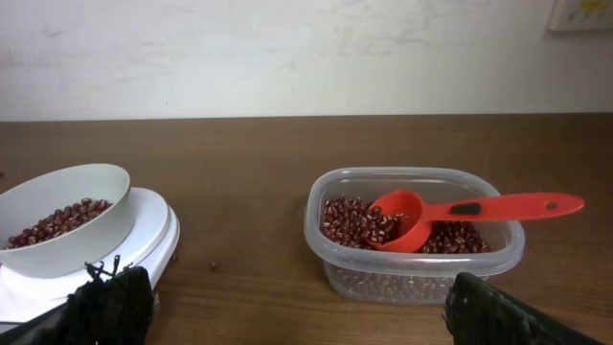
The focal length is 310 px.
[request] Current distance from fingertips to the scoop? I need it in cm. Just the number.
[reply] 17.2
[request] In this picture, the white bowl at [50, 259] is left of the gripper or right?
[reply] left
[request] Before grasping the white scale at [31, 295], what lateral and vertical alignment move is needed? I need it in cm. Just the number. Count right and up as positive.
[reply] (-22.5, -12.7)
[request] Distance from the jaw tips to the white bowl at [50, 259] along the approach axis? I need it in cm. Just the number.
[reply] 11.5
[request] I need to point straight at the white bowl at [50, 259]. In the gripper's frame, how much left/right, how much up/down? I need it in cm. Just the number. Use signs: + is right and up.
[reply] (-19.7, -8.9)
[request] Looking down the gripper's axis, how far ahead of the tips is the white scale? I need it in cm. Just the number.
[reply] 11.5
